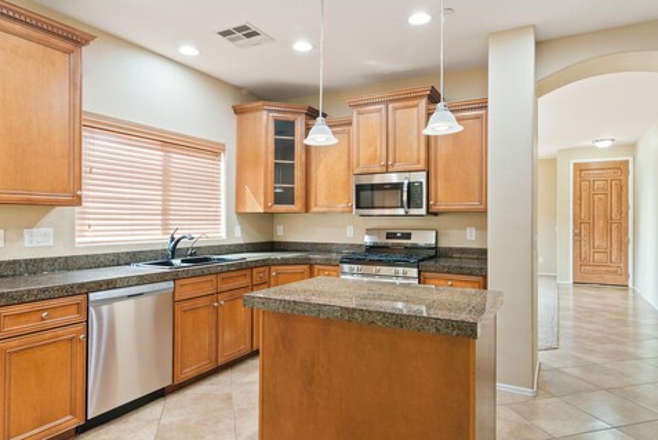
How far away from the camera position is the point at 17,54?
7.98 feet

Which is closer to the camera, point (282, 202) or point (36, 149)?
point (36, 149)

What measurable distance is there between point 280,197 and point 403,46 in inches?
78.9

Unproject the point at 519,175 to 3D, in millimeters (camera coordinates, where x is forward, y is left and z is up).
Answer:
(3049, -1429, 332)

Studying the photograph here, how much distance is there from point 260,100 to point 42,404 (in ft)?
12.1

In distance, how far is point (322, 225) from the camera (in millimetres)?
4851

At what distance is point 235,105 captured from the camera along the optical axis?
4.51 m

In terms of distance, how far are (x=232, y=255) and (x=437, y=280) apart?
214cm

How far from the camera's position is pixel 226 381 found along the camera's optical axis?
3379 millimetres

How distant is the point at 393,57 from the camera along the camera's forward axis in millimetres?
3733

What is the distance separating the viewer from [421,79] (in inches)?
169

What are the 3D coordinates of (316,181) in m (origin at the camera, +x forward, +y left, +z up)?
(4.56, 0.14, 0.43)

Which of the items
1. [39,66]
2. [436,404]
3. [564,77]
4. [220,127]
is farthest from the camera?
[220,127]

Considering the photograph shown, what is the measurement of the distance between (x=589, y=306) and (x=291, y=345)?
5.74 m

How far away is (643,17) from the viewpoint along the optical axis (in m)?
2.85

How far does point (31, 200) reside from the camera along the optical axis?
8.25 ft

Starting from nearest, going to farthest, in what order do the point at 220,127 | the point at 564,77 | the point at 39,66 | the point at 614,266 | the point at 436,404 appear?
the point at 436,404
the point at 39,66
the point at 564,77
the point at 220,127
the point at 614,266

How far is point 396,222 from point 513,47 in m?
2.00

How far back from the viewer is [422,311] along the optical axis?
1676 mm

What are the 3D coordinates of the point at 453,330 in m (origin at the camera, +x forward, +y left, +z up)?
(1.55, -0.47, -0.42)

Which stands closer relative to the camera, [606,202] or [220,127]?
[220,127]

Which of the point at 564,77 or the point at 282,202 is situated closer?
the point at 564,77

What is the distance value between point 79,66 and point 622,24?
3832mm
